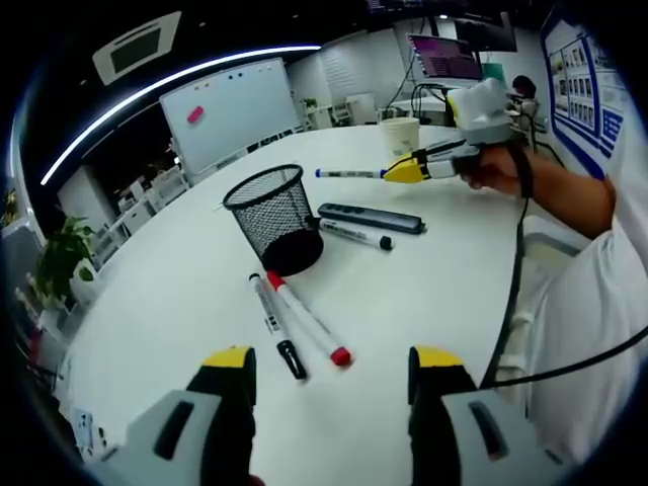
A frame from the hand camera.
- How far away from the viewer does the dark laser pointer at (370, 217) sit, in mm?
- 261 mm
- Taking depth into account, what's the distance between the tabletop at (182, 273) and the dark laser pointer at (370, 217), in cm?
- 31.8 cm
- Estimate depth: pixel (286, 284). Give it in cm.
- 21.4 cm
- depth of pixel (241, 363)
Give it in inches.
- 3.3 in
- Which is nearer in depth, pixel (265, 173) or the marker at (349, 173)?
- pixel (265, 173)
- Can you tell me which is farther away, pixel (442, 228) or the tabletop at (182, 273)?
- the tabletop at (182, 273)
